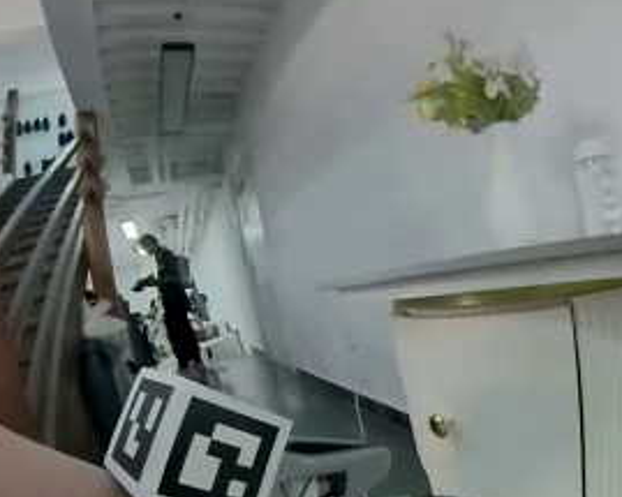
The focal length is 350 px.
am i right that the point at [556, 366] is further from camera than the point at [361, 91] No
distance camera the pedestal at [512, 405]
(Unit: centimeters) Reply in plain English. Around 25.9 cm.
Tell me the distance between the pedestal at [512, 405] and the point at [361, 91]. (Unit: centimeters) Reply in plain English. About 147.9 cm.
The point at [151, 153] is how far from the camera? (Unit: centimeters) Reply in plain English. 414.3 cm, roughly.
